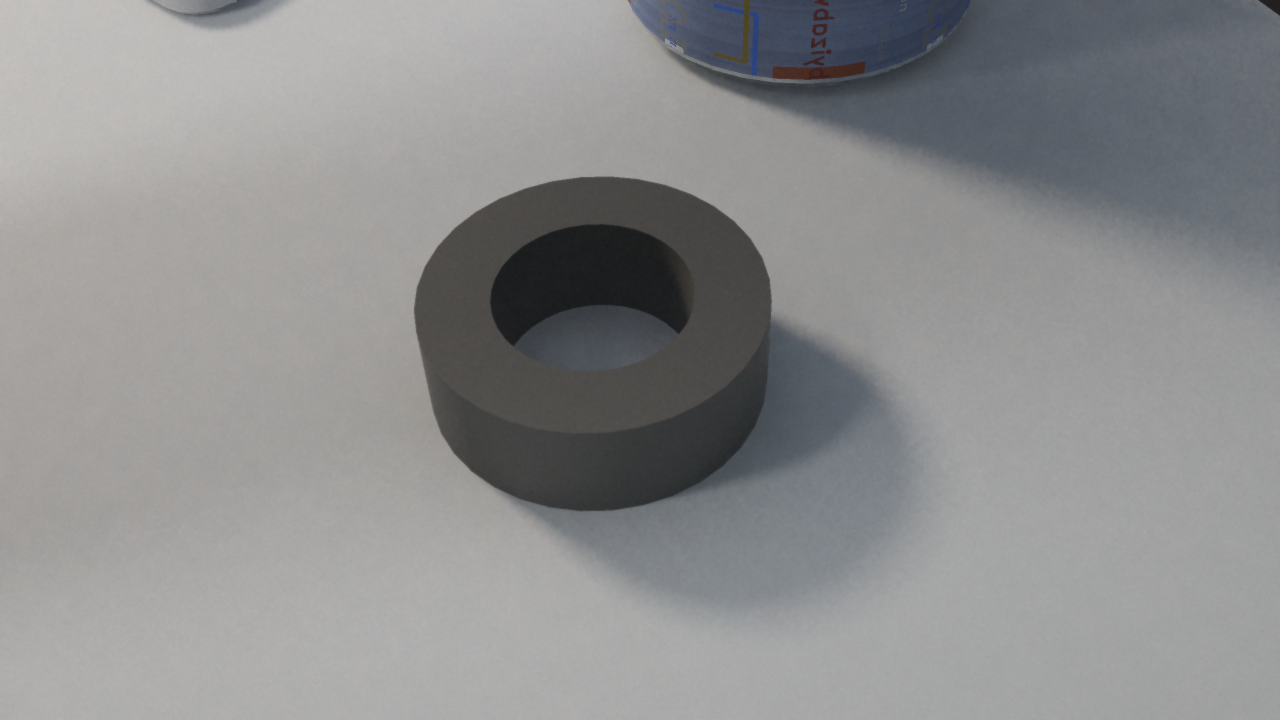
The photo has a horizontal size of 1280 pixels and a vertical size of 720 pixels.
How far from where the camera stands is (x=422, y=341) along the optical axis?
215 millimetres

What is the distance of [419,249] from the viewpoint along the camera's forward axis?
0.256 meters

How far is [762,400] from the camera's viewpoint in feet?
0.747

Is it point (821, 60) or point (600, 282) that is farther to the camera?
point (821, 60)

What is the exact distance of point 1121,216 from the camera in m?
0.257

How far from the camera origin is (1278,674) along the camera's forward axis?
0.640ft

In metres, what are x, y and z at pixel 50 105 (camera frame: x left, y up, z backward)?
(0.120, 0.052, -0.288)

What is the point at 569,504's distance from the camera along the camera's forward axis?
21.6 centimetres

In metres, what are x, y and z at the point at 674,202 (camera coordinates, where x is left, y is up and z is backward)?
(-0.006, 0.026, -0.235)

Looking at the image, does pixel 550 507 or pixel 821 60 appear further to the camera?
pixel 821 60

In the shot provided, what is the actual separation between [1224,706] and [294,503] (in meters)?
0.138

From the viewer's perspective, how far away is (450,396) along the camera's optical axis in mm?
211

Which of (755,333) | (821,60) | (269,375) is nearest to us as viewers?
(755,333)

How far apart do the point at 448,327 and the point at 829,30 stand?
4.01 inches

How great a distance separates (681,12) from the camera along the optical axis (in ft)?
0.913

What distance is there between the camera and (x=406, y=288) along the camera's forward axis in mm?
250

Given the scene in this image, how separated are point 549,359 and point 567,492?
3.2cm

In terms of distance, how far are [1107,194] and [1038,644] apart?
9.8 centimetres

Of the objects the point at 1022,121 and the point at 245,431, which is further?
the point at 1022,121

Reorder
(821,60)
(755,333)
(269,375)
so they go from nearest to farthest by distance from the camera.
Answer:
1. (755,333)
2. (269,375)
3. (821,60)

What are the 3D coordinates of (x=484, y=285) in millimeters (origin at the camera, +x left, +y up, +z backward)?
(24, 12, -223)

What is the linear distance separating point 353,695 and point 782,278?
0.338 feet

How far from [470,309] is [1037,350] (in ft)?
0.309
